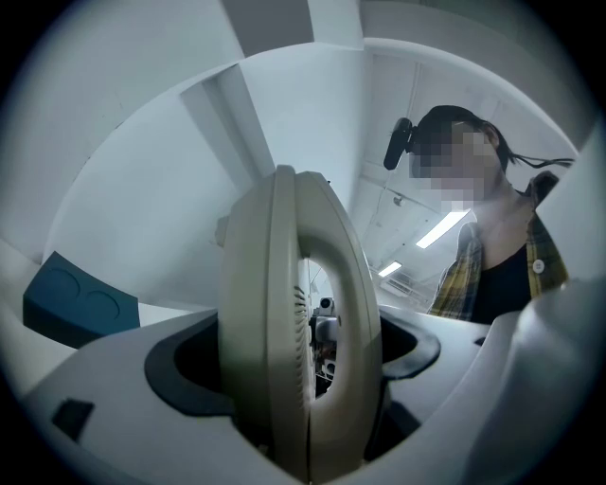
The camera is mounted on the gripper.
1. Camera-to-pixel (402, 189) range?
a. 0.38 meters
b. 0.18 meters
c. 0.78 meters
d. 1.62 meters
d
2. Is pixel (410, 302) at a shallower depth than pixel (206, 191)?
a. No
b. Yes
a
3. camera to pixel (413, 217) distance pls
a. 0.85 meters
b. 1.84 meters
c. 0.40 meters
b
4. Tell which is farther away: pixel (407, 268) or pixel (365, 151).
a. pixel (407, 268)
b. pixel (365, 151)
a
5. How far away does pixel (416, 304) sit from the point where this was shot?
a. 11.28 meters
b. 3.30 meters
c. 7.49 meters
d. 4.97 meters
b
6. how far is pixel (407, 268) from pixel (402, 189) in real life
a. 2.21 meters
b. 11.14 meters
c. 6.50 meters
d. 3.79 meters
a
